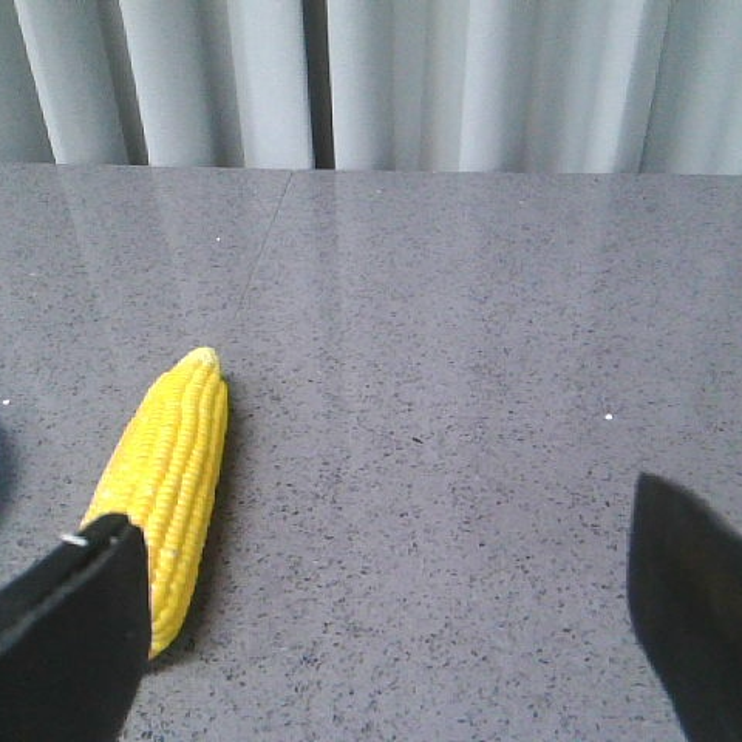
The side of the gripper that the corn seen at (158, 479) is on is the left.
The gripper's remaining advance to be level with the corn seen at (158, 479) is 18 cm.
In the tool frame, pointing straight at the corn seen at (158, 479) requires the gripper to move down.
